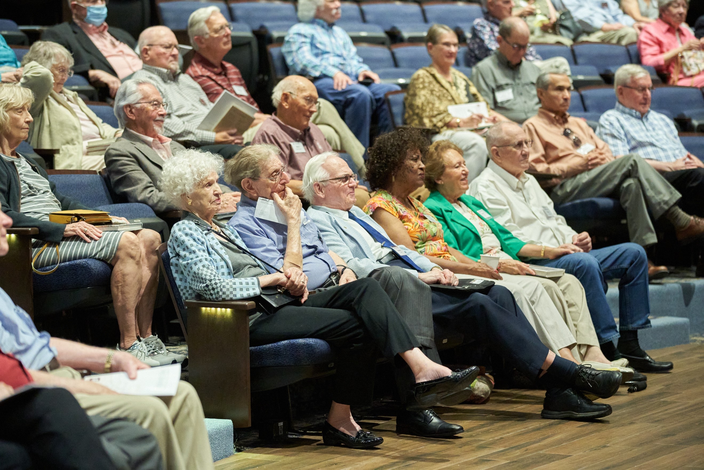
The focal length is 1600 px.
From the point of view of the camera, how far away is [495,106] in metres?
10.2

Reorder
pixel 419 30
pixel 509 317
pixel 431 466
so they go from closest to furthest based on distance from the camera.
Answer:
pixel 431 466 < pixel 509 317 < pixel 419 30

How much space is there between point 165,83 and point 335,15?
221cm

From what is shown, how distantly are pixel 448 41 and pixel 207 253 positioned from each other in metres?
4.92

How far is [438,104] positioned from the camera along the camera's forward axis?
30.0ft

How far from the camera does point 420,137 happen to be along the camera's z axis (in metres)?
6.59

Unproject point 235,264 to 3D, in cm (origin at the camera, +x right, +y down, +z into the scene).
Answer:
(-37, 9, 511)

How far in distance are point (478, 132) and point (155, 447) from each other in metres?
6.28

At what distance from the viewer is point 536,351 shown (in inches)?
213

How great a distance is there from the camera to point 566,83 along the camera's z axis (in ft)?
29.2

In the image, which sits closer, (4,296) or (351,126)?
(4,296)

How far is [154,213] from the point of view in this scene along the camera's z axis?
615 cm

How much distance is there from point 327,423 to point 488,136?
2.67 m

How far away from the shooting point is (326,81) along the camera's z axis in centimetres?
951

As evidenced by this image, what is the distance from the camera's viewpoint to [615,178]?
8.48m

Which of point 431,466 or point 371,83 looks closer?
point 431,466

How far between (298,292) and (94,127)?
2.62 meters

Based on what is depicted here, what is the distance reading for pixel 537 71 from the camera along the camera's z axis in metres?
10.4

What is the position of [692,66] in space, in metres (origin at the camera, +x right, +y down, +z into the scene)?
(2.68, -1.32, 12.61)

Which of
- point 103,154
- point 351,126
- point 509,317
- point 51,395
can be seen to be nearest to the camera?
point 51,395

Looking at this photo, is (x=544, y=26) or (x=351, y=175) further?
(x=544, y=26)

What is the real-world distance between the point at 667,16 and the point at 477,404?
24.9 feet

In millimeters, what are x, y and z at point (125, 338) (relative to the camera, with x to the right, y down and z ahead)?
(-743, 340, 5266)
